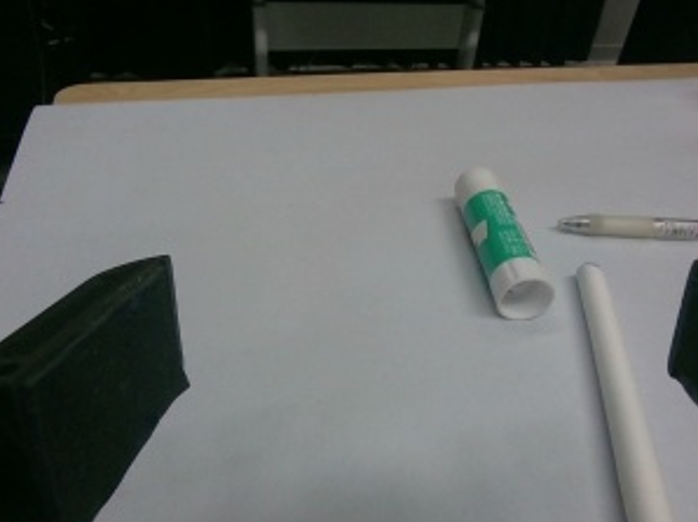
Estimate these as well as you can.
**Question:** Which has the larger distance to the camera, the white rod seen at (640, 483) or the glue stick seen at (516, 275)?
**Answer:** glue stick

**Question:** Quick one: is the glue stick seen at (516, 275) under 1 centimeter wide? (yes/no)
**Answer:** no

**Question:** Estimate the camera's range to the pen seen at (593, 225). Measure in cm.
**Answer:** 28.1

